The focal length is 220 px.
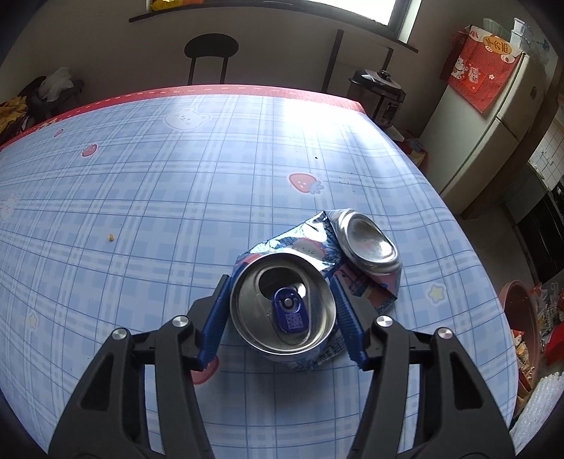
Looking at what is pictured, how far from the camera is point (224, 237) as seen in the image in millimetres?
148

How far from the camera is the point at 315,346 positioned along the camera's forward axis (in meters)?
0.09

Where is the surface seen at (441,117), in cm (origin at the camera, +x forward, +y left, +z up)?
(101.0, -104.9, 71.6)

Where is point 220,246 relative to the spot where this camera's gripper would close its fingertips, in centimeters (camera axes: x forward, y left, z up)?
(1.3, 4.2, 2.1)

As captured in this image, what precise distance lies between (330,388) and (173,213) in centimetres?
16.2

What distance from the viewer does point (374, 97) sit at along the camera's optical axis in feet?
2.54

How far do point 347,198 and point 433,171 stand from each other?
1440 millimetres

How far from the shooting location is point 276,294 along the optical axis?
3.85 inches

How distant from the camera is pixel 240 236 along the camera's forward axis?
150 millimetres

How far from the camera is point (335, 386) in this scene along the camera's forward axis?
3.95 inches

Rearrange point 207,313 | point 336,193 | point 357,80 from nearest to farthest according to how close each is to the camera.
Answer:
point 207,313, point 336,193, point 357,80

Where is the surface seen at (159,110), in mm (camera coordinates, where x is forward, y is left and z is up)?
(240, 173, 163)

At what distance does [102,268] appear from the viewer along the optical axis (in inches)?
4.57

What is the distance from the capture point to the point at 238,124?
0.23 m

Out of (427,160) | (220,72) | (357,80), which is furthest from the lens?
(427,160)

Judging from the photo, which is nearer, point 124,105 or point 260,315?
point 260,315

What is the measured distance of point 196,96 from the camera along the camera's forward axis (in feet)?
0.88

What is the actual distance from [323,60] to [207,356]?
129.2cm

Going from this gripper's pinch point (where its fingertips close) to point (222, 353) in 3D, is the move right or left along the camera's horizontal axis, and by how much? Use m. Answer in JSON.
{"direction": "left", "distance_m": 0.034}

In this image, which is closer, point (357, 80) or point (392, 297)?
point (392, 297)

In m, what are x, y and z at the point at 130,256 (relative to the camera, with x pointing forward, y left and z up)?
(0.126, 0.108, -0.022)

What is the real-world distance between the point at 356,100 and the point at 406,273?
3.192 ft

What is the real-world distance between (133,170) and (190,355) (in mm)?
187

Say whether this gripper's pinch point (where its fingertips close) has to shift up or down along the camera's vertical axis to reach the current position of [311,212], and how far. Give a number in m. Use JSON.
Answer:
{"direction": "up", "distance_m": 0.046}

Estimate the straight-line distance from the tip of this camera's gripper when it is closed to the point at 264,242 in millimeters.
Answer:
30

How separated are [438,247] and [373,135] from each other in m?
0.18
